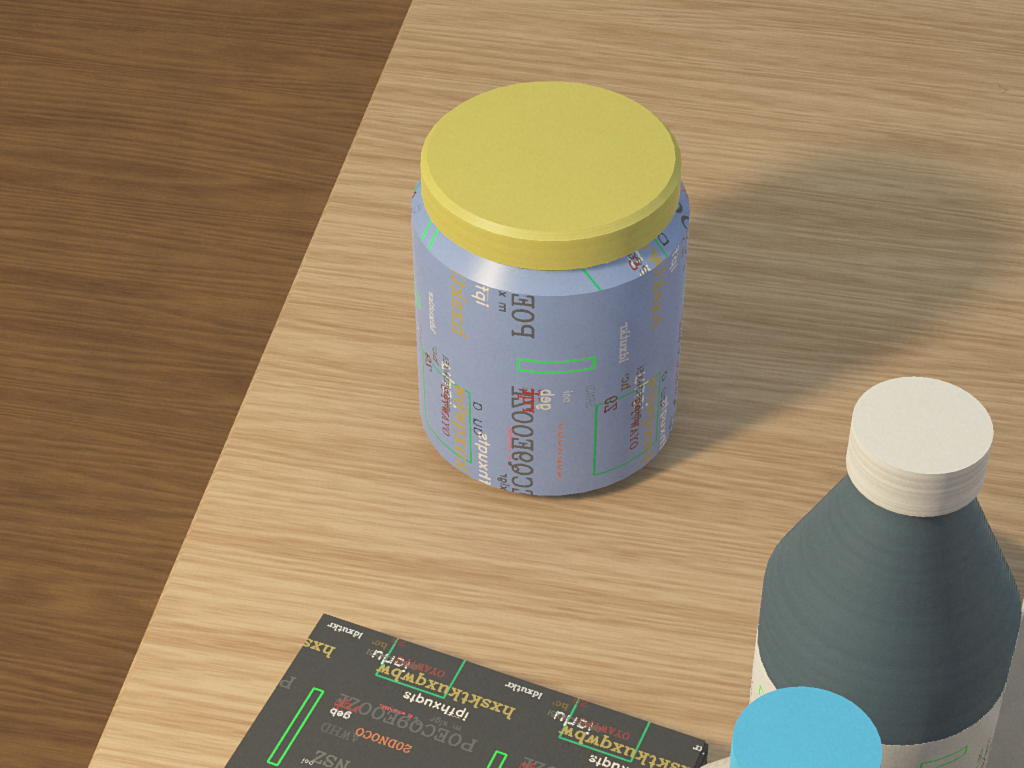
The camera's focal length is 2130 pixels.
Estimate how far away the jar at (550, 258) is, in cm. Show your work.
Actual size ~ 13.1 cm
Endpoints: (550, 81), (550, 494)
Size in the image = 494 - 81 = 413 px
Distance from the camera = focal length * actual size / size in the image = 2130 * 13.1 / 413 = 67.6 cm
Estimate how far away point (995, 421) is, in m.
0.719
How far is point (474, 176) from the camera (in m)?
0.637
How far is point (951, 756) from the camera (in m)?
0.494
